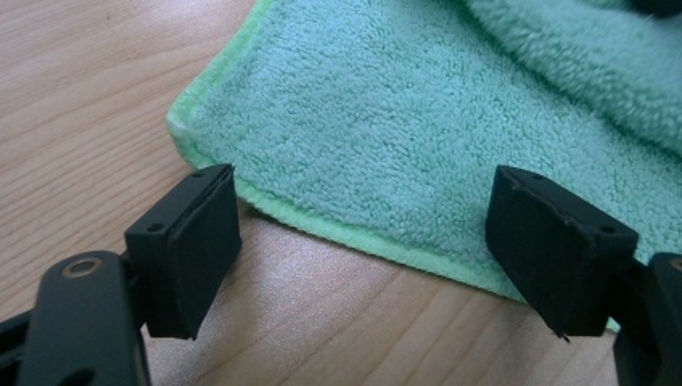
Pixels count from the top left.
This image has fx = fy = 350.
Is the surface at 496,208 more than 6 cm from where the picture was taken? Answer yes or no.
yes

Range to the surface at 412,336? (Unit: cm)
9.3

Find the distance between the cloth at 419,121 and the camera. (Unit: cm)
10.4

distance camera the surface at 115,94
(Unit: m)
0.123

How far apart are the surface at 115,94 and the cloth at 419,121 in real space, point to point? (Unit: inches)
4.2

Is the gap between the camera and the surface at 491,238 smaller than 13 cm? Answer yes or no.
yes

